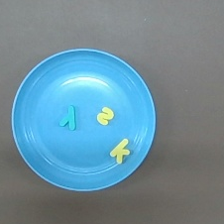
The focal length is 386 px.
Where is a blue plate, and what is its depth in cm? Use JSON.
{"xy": [40, 155], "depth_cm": 54.5}
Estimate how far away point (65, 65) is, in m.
0.54
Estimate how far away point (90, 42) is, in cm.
54.5
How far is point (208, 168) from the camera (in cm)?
56.8
